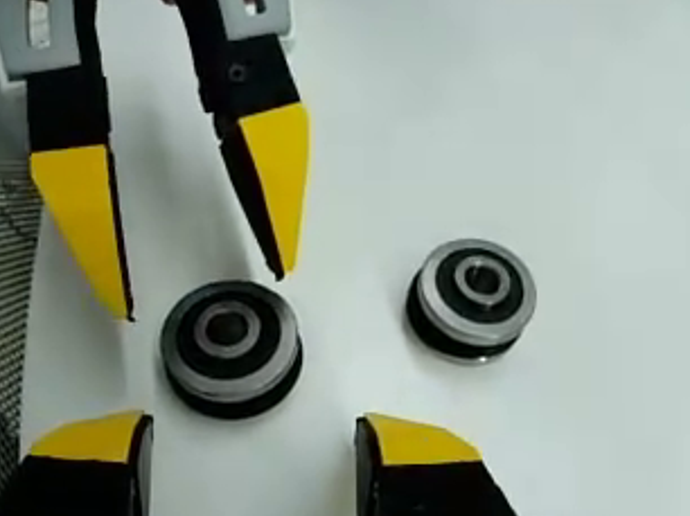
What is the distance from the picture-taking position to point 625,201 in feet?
0.698

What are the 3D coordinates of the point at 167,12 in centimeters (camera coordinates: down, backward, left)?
(-20.2, -33.6, 14.2)

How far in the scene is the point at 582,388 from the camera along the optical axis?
15.0cm

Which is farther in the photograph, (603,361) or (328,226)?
(328,226)

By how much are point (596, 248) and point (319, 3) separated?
0.955 ft

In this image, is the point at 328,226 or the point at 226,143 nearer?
the point at 226,143

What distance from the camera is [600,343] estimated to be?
0.162 metres

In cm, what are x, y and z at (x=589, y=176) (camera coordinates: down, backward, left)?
(-3.6, -22.3, -12.9)

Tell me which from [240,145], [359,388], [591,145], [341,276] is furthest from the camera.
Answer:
[591,145]

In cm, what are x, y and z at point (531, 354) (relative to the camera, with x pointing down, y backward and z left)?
(3.6, -15.8, -6.6)

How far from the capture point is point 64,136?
0.100 meters

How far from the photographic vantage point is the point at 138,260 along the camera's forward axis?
0.173m

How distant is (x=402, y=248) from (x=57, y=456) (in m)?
0.141

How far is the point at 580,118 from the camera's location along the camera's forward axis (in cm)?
25.9

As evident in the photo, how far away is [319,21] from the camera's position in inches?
12.81

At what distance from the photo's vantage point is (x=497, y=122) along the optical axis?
247mm

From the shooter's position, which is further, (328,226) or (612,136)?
(612,136)

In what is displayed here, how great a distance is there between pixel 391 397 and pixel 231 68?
0.109m

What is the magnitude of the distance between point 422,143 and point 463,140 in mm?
23

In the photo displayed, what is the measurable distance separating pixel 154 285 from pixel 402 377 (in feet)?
0.310

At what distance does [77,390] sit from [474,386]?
129 millimetres

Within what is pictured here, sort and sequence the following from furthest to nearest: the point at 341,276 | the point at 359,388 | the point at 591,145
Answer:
1. the point at 591,145
2. the point at 341,276
3. the point at 359,388

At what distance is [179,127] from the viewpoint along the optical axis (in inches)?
9.02
